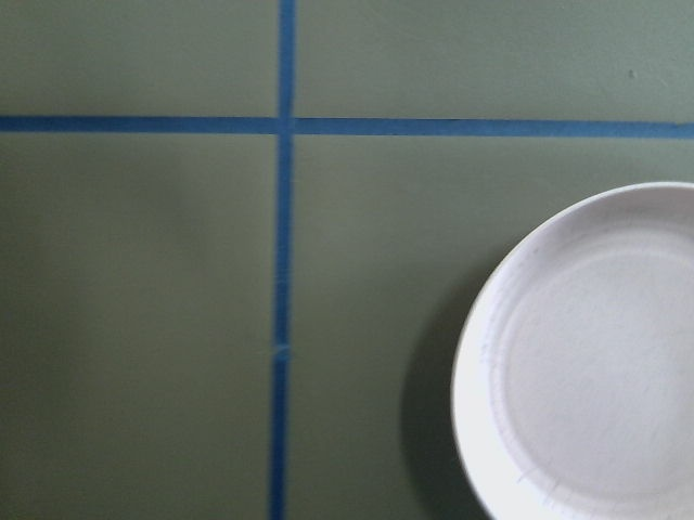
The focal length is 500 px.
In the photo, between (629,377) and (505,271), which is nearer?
(505,271)

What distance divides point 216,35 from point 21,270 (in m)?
0.18

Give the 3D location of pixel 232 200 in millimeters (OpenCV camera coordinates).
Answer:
(-69, -37, 303)

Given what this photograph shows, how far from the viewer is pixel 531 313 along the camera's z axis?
0.30 metres

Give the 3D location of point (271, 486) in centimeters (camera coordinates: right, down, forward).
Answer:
(-4.7, 13.9, 31.2)

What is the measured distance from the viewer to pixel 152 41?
29.8cm

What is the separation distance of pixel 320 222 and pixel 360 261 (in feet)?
0.11

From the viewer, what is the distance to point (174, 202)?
303mm

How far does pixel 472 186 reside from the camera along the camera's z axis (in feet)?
1.00

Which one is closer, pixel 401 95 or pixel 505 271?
pixel 505 271

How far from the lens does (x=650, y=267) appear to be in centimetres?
29.9

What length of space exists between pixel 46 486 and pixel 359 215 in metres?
0.26

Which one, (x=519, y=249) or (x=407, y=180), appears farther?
(x=407, y=180)

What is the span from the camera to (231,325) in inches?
12.10

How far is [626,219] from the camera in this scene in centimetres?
29.3

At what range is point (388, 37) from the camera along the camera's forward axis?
0.30 meters

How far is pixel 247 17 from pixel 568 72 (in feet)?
0.63

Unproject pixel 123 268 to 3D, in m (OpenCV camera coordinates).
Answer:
(-0.136, 0.003, 0.305)

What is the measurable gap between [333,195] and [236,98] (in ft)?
0.27

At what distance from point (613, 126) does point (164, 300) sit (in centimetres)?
29.0

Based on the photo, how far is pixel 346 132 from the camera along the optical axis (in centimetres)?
30.1
